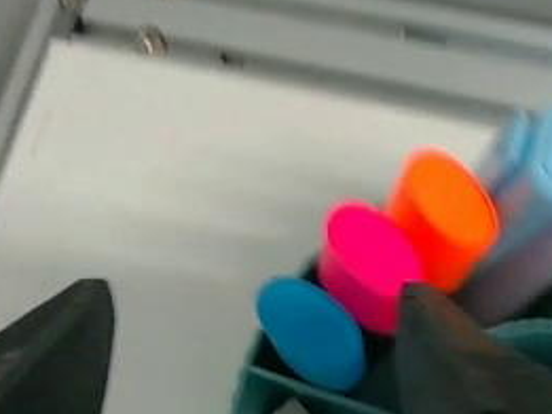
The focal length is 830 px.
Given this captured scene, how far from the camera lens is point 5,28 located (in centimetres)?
45.2

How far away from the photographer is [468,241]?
186 mm

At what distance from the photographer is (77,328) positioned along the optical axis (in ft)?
0.42

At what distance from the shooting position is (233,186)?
33.3 centimetres

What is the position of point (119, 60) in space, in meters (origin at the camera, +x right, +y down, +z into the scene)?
(-0.067, -0.064, 0.352)

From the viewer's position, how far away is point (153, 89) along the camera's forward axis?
0.35m

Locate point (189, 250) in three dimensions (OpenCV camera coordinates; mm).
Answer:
(-35, 16, 326)

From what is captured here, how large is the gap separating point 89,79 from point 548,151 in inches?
8.62

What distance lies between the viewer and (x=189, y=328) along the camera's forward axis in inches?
12.48

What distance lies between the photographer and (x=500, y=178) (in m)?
0.20

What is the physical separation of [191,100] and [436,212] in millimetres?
182

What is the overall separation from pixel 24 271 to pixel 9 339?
0.745 ft

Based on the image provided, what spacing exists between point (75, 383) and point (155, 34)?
262 mm

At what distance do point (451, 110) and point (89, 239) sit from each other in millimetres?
157

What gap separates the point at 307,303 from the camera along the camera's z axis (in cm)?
19.8

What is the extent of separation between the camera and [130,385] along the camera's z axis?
1.025ft

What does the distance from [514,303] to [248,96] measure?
0.16 m

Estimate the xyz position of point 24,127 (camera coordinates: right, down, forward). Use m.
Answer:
(-0.107, -0.035, 0.349)
